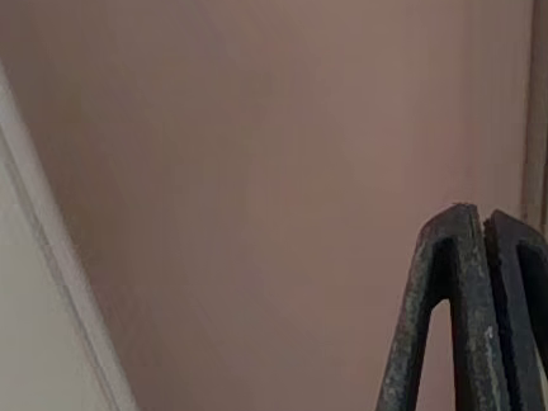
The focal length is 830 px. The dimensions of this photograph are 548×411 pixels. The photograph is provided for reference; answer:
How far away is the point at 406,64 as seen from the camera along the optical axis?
508mm

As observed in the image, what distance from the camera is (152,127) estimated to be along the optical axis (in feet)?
1.810

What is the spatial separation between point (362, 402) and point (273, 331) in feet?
0.356

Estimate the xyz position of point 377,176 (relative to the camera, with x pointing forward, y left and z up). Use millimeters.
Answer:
(560, -73, 19)

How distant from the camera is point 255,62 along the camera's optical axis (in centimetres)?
51.9

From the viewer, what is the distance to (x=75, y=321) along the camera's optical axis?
0.455m

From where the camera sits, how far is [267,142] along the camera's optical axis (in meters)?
0.552

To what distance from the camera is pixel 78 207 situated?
58.8 cm

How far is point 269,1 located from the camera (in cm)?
49.6

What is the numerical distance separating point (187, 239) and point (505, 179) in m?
0.228

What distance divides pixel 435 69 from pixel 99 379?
0.270 meters

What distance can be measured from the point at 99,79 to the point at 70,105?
0.027 m

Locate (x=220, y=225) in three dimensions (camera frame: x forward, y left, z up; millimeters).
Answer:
(594, 34, -15)

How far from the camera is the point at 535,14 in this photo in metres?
0.458

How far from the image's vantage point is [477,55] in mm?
499

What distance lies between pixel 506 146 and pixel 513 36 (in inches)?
2.83

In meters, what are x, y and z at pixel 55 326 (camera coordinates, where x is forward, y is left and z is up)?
(0.430, 0.106, -0.061)

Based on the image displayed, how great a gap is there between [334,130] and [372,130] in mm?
25
